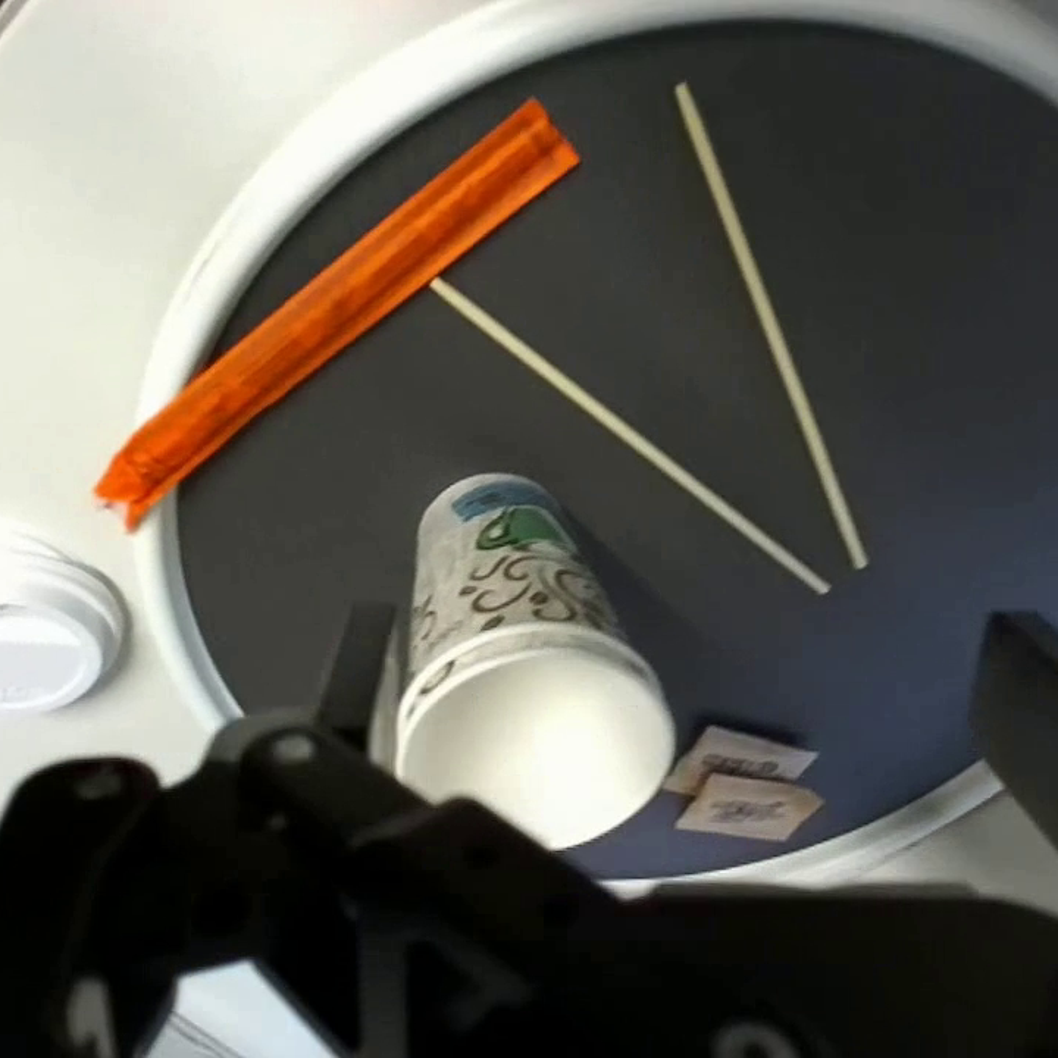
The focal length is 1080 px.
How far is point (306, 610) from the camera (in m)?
0.457
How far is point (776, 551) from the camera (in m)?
0.459
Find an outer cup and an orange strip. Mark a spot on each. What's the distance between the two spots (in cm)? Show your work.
Outer cup: at (535, 729), depth ≈ 31.1 cm
Orange strip: at (515, 163), depth ≈ 35.0 cm
Offset across the image ≈ 17.7 cm
Depth offset = 35.0 - 31.1 = 3.9 cm
Straight-line distance = √(offset across the image² + depth offset²) = √(17.7² + 3.9²) = 18.1 cm
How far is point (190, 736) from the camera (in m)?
0.520
